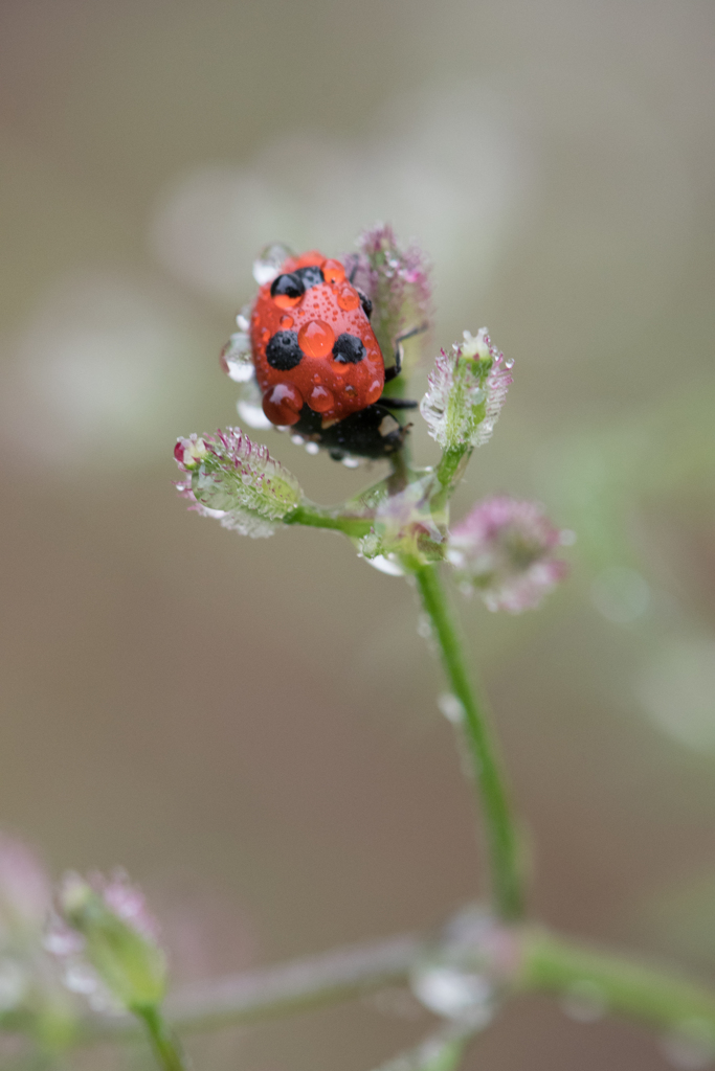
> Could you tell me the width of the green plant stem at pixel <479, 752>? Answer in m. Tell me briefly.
Best guess: 0.001 meters.
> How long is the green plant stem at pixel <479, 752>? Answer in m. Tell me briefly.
0.013 meters or so.
